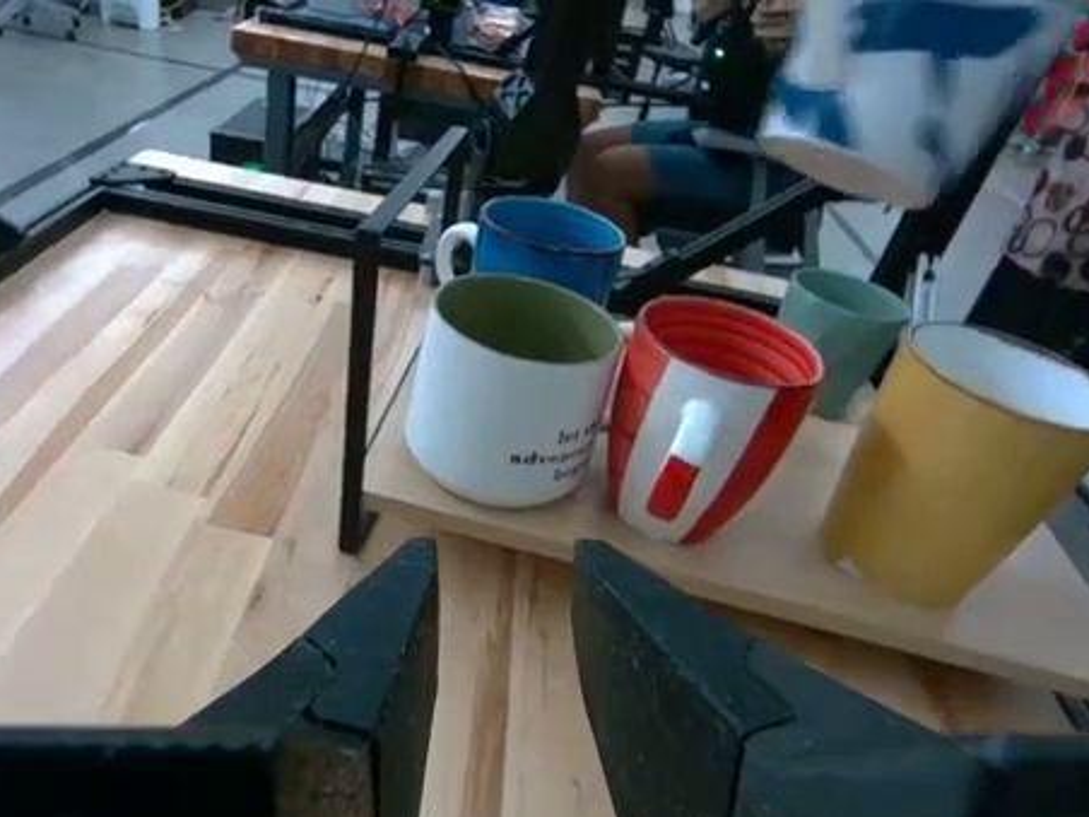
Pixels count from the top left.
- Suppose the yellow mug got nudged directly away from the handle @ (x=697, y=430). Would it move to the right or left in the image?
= right
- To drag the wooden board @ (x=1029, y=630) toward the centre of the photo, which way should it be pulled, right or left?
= left
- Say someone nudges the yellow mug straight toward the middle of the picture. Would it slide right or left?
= left
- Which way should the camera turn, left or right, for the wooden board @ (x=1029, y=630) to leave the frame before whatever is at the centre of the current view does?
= left
